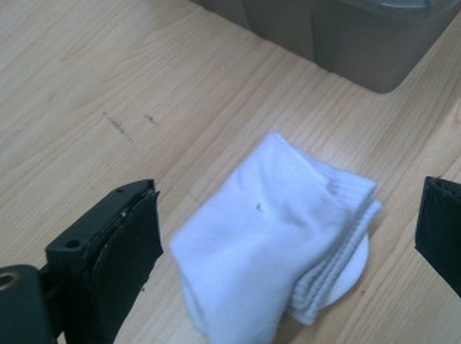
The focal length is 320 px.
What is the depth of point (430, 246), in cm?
9.3
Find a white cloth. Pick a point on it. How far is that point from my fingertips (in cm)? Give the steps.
Where the fingertips would meet: pixel (283, 194), depth ≈ 11.2 cm
White cloth: pixel (264, 246), depth ≈ 14.9 cm
Ahead = object depth − fingertip depth = 14.9 − 11.2 = 3.7 cm
Right of the fingertips ≈ -0.6 cm
Down from the fingertips ≈ 2.6 cm
Distance = √(ahead² + right² + down²) = √(3.7² + (-0.6)² + 2.6²) = 4.6 cm
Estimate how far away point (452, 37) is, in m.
0.209
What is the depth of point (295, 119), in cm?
21.0
